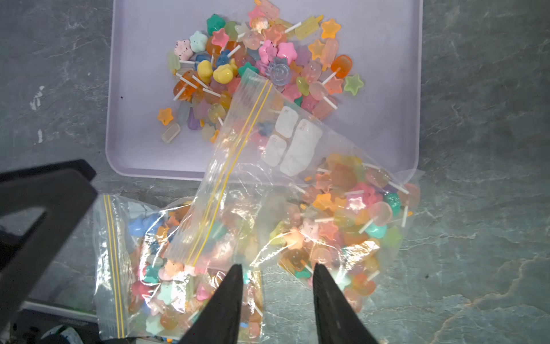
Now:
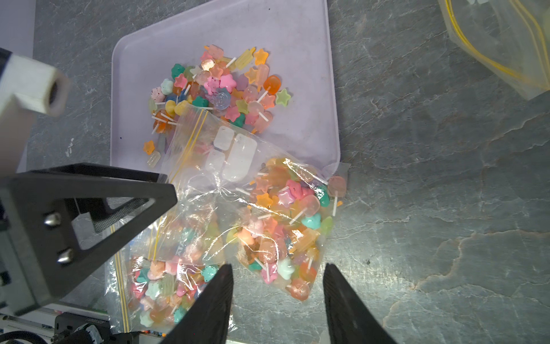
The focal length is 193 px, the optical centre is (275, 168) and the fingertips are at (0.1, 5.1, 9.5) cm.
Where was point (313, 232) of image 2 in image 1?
[378, 242]
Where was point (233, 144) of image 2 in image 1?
[296, 130]
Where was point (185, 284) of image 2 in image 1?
[213, 288]
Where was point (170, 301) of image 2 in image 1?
[188, 306]
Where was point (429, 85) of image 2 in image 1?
[516, 100]
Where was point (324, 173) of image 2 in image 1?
[396, 179]
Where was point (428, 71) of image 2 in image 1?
[518, 84]
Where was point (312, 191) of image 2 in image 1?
[383, 197]
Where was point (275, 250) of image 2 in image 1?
[332, 258]
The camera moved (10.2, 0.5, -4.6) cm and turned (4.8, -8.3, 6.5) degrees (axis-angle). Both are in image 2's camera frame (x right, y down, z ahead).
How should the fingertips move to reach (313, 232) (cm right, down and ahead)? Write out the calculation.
Same point in image 1: (378, 242)
Lens distortion: small
With the camera's turn undone = (378, 242) rotated by (-4.8, 8.3, -6.5) degrees = (432, 254)
Shift in x = 432 − 313 = 119 px
Pixels from centre = 432 − 275 = 157 px
Depth = (focal length × move right − pixels from centre × move ahead) ÷ shift = (193 × 10.2 − 157 × (-4.6)) ÷ 119 = (1968.6 − (-722.2)) ÷ 119 = 2690.8 ÷ 119 = 22.6 cm
Right of the camera ≈ 4.4 cm
Down from the camera ≈ 7.0 cm
Offset = (right, down, depth) − fingertips = (4.4, 7.0, 22.6) − (0.1, 5.1, 9.5) = (4.3, 1.9, 13.1) cm
Would closing now pinch that exact spot? no
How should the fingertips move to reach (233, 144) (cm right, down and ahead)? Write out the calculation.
Same point in image 1: (296, 130)
Lens distortion: small
With the camera's turn undone = (296, 130) rotated by (-4.8, 8.3, -6.5) degrees = (321, 142)
Shift in x = 321 − 233 = 88 px
Pixels from centre = 321 − 275 = 46 px
Depth = (focal length × move right − pixels from centre × move ahead) ÷ shift = (193 × 10.2 − 46 × (-4.6)) ÷ 88 = (1968.6 − (-211.6)) ÷ 88 = 2180.2 ÷ 88 = 24.8 cm
Right of the camera ≈ -5.3 cm
Down from the camera ≈ -2.9 cm
Offset = (right, down, depth) − fingertips = (-5.3, -2.9, 24.8) − (0.1, 5.1, 9.5) = (-5.4, -8.0, 15.3) cm
Would closing now pinch that exact spot? no
